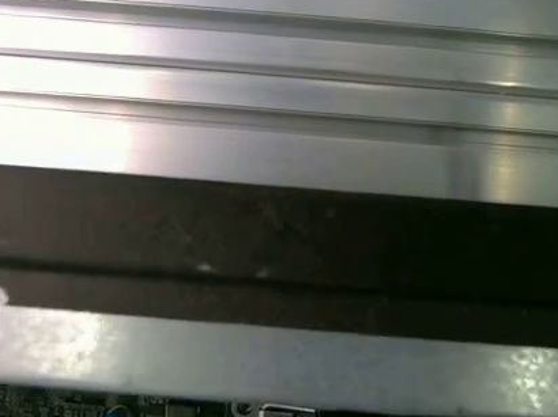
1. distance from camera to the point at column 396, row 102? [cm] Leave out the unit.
22.0
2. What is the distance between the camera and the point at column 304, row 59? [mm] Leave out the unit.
221
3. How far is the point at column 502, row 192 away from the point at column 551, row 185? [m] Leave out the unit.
0.021
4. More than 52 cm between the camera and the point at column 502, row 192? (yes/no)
No.
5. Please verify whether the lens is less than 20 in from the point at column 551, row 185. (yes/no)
Yes.
